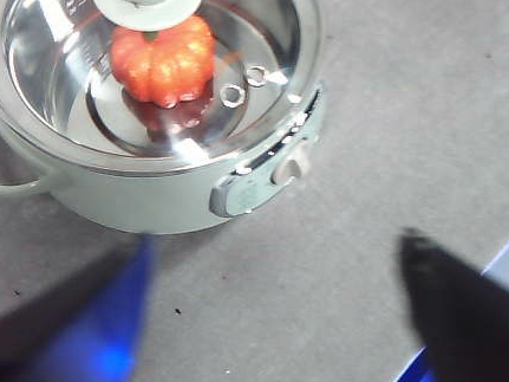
Under 6.7 inches from my fingertips to the orange pumpkin near 162,62? Return a boolean.
Answer:
False
